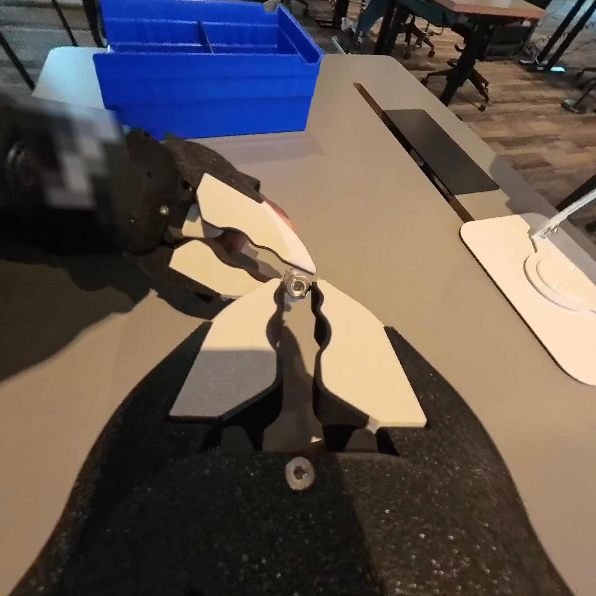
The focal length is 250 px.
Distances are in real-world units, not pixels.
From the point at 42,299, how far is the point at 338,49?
3.833m

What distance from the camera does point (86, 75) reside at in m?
0.444

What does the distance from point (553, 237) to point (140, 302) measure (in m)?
0.534

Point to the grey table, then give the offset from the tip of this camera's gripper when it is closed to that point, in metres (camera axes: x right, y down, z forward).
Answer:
(371, 193), offset (0.108, -0.143, 0.225)

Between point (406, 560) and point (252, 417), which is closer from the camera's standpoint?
point (406, 560)

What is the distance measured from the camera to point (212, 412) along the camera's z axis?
0.063m

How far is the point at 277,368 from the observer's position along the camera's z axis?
7.5 centimetres

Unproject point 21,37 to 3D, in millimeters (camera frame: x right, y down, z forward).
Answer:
(-2399, -2259, 2171)

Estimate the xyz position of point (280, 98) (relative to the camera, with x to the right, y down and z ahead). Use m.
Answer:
(-0.027, -0.296, 0.372)

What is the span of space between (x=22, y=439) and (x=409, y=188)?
502 mm

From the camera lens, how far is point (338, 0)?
118.41 inches

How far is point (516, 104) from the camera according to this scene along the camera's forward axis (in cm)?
259.2

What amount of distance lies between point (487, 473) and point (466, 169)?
0.514 metres

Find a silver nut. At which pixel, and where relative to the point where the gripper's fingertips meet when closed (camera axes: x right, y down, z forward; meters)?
(296, 285), offset (0.000, 0.003, 0.003)

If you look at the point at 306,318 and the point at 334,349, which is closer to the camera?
the point at 334,349

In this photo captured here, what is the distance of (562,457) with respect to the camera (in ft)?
0.709

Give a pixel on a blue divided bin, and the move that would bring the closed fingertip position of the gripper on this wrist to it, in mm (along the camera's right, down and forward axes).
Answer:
(206, 74), offset (-116, -274, 176)

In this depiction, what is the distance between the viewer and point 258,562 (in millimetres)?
38

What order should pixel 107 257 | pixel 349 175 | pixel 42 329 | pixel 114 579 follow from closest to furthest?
pixel 114 579, pixel 42 329, pixel 107 257, pixel 349 175

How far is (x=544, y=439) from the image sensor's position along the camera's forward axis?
0.222 m
